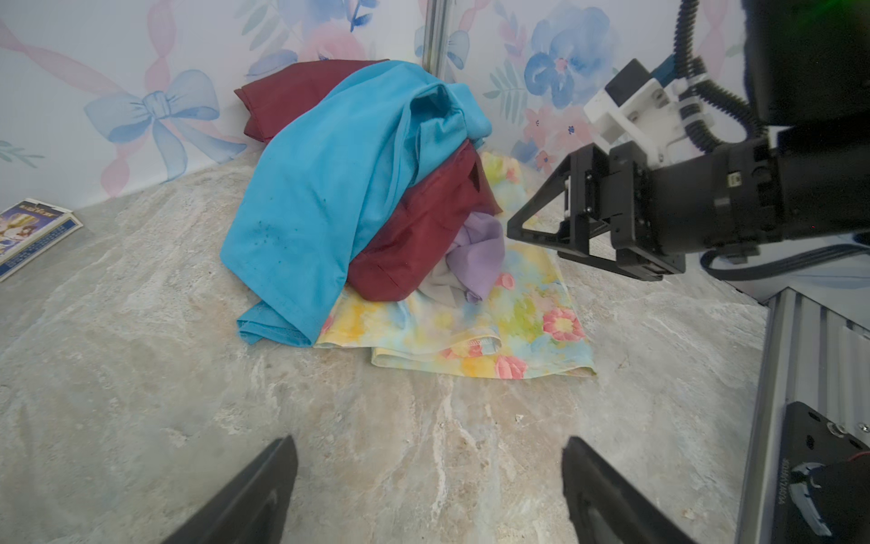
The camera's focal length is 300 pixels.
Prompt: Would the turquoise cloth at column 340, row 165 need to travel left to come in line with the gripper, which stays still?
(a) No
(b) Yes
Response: a

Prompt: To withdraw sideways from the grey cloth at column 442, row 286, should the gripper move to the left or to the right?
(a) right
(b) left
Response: b

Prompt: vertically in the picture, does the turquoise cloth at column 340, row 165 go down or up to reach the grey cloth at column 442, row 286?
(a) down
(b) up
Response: a

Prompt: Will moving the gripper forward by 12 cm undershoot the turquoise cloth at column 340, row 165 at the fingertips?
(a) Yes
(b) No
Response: a

